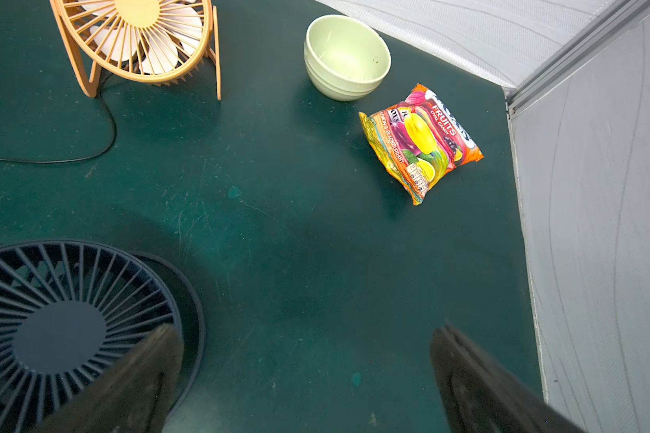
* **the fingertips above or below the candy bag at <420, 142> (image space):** below
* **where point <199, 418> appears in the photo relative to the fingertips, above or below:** below
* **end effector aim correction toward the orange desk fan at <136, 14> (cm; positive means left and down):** +16, -12
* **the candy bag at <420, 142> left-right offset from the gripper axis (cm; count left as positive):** -15
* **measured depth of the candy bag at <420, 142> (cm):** 34
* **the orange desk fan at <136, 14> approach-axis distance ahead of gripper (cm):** 24
